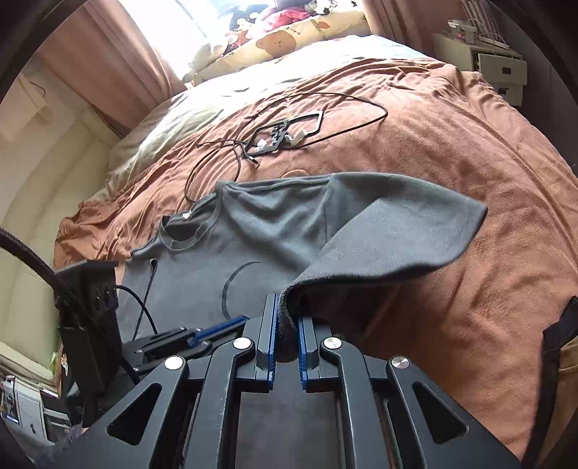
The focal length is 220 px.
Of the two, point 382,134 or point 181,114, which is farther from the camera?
point 181,114

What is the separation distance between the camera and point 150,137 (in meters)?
0.826

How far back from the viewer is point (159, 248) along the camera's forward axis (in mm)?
451

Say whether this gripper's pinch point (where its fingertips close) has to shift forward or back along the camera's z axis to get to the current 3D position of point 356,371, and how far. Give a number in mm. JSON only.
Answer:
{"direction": "back", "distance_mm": 65}

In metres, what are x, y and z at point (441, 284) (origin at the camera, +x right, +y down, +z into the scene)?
(0.153, 0.038, 0.184)

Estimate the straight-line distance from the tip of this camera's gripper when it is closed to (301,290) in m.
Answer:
0.023

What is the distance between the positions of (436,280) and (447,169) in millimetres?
144

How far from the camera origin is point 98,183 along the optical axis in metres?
1.105

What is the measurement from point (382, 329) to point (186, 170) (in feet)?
2.003

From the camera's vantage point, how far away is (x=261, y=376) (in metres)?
0.068

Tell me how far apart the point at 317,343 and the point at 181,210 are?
473mm

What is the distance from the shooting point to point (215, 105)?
2.552 feet

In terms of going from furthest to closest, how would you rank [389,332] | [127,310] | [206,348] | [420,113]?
[127,310] → [420,113] → [389,332] → [206,348]

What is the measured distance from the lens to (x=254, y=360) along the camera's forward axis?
0.075m

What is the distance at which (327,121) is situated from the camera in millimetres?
382

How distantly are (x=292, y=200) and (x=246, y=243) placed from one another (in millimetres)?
92

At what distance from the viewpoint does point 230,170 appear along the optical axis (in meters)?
0.445

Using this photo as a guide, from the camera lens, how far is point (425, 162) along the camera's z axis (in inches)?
9.37

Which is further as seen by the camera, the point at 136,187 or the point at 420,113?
the point at 136,187

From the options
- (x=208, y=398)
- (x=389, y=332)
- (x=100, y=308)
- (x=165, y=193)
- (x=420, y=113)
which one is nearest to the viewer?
(x=208, y=398)

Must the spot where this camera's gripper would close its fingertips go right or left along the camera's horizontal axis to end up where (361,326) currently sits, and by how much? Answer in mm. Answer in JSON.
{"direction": "right", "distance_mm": 71}

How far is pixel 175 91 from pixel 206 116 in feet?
2.252

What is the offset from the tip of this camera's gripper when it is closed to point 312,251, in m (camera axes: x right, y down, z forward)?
(0.030, -0.030, 0.142)

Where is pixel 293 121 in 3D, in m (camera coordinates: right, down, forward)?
(0.015, -0.269, 0.437)

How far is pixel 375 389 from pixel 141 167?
1.055m

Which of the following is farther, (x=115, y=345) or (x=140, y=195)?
(x=140, y=195)

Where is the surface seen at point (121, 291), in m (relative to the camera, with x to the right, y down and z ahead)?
(-0.430, 0.117, 0.473)
